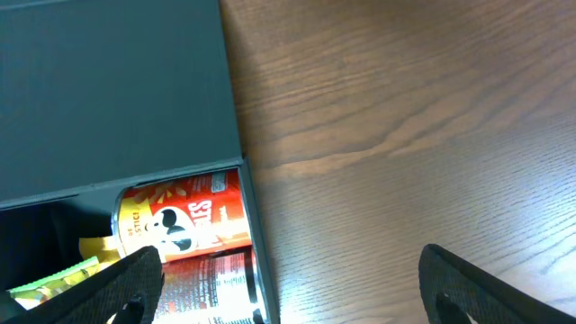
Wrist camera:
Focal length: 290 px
Q1. What is the projected distance from the fingertips to the metal-ended can at (x=181, y=215) along the approach direction?
A1. Around 11.1 centimetres

Q2. The lid is the target. How far do I shift sideways and vertically to align?
A2. Left: 12.7 centimetres, then up: 1.3 centimetres

Q3. How should I move, left or right, to get my gripper in line with the metal-ended can at (x=181, y=215)?
A3. Left

Q4. How far must the jaws travel forward to reach the level of the lid?
A4. Around 14.2 centimetres

